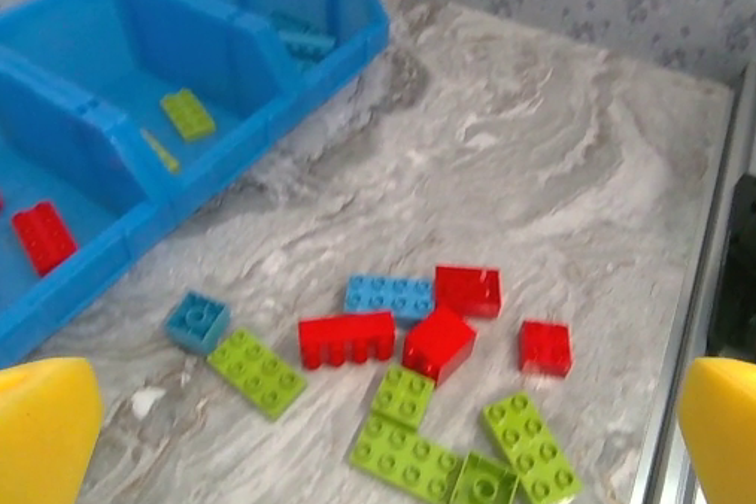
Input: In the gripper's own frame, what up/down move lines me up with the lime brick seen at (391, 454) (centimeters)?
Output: The up/down offset of the lime brick seen at (391, 454) from the tool axis, in the end effector's frame, is 23.4 cm down.
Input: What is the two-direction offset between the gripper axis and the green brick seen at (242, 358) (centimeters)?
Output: Aligning the claw with the green brick seen at (242, 358) in the gripper's frame takes 9.7 cm to the left and 21.1 cm down.
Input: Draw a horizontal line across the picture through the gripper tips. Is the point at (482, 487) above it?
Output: No.
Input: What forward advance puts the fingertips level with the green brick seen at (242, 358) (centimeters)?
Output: About 23.1 cm.
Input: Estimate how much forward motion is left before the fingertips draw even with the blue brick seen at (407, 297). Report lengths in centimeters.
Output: The blue brick seen at (407, 297) is 27.2 cm ahead.
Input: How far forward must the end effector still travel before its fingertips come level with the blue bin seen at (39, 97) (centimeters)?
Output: 33.9 cm in the pointing direction.
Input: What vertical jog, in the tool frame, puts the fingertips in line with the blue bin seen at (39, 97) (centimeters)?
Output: For the arm to point straight at the blue bin seen at (39, 97), its up/down shift in the end effector's frame is 6.3 cm down.
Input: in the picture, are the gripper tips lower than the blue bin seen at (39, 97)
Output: Yes.
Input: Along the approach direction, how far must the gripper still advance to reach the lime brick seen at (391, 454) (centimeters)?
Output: Roughly 17.6 cm.
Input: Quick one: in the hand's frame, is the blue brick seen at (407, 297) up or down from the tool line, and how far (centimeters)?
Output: For the arm to point straight at the blue brick seen at (407, 297), its up/down shift in the gripper's frame is 19.0 cm down.
